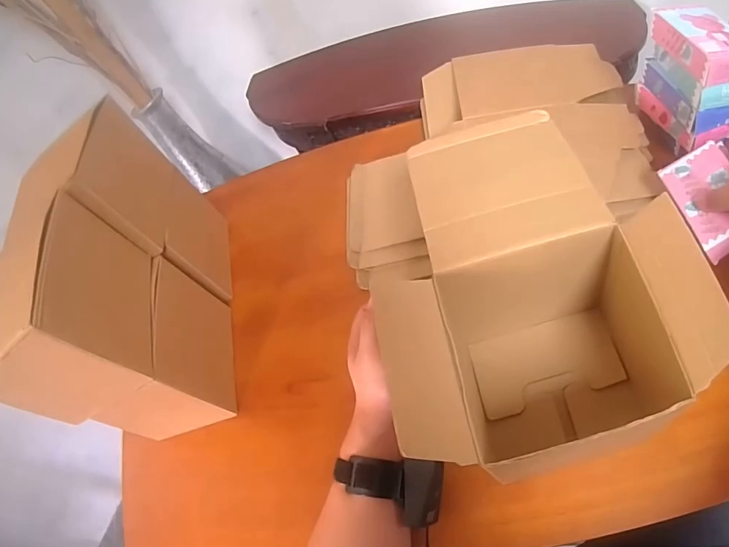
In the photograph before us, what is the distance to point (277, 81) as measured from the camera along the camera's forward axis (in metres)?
0.859

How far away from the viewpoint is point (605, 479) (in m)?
0.340

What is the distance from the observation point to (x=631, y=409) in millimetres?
357

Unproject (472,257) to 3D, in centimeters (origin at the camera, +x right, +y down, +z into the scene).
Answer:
(8.2, -1.3, 34.1)

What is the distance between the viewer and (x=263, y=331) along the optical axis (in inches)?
22.33

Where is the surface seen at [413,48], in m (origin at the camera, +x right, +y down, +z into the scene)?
(0.072, -0.444, 0.808)

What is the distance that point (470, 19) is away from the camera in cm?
80.8

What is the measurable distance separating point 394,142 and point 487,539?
54.8 centimetres

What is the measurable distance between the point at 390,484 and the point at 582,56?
1.967 ft

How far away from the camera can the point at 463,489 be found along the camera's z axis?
0.383 metres

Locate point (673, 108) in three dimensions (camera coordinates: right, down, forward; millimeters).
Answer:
(350, -217, 422)

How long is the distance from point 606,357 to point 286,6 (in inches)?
33.12

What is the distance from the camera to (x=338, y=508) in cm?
35.5

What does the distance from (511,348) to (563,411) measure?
8.7cm

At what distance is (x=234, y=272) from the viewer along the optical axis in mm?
638

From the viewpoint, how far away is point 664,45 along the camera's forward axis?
0.379 m
